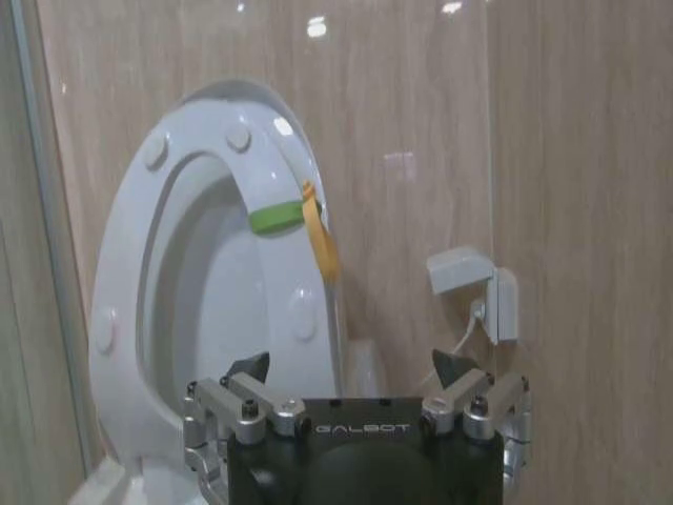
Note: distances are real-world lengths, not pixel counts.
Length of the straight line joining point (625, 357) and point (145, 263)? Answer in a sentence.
The segment joining point (625, 357) and point (145, 263) has a length of 0.565 metres.
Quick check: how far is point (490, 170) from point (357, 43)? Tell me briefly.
The straight-line distance between point (490, 170) and point (357, 43) is 0.323 metres.
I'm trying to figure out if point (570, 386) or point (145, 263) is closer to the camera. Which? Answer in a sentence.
Point (570, 386) and point (145, 263) differ in depth, and the closer of them is point (570, 386).
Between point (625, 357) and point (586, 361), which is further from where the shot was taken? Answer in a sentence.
Comparing how far point (586, 361) and point (625, 357) are from the camera, the farther is point (586, 361).
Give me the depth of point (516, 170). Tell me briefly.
The range from the camera to point (516, 170) is 0.523 metres.
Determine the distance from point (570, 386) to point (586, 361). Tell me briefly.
Going straight from point (570, 386) to point (586, 361) covers 0.046 metres.
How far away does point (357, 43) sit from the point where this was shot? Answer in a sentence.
As far as I can tell, point (357, 43) is 0.685 metres from the camera.
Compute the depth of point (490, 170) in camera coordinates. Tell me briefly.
The camera is separated from point (490, 170) by 0.636 metres.
